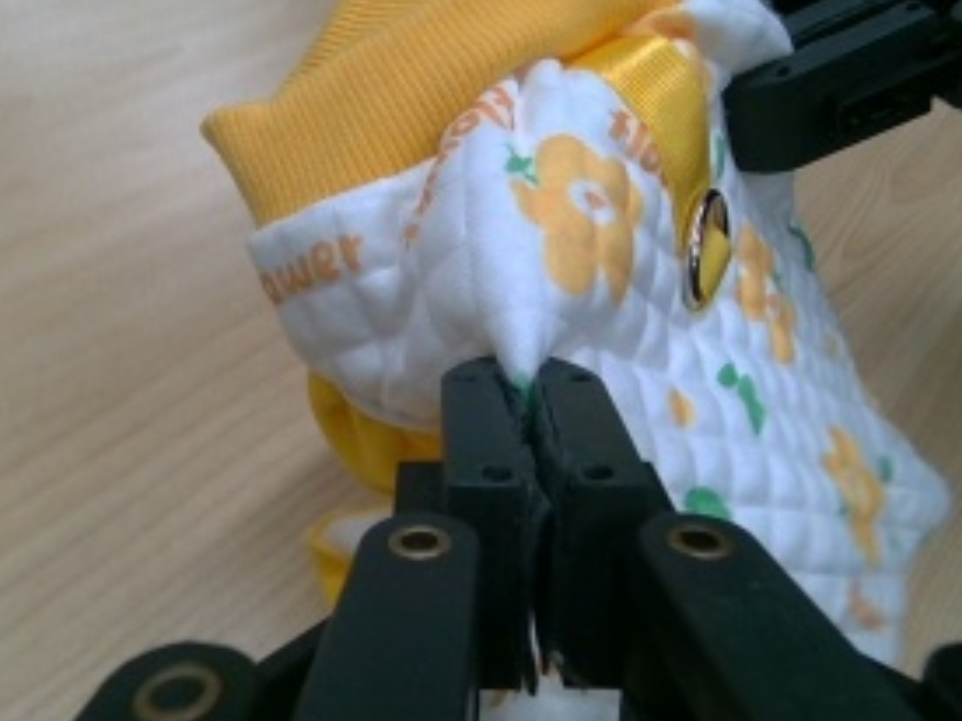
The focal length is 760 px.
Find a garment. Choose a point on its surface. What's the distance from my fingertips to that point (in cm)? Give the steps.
Where the fingertips would meet: at (502, 428), depth ≈ 11.4 cm
Garment: at (512, 211), depth ≈ 11.4 cm
Forward = object depth - fingertip depth = 11.4 - 11.4 = 0.0 cm
Right of the fingertips ≈ 0.2 cm
Down from the fingertips ≈ -3.3 cm
Total distance = √(forward² + right² + down²) = √(0.0² + 0.2² + (-3.3)²) = 3.3 cm
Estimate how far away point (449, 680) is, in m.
0.05
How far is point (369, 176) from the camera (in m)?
0.14
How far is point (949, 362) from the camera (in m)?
0.29
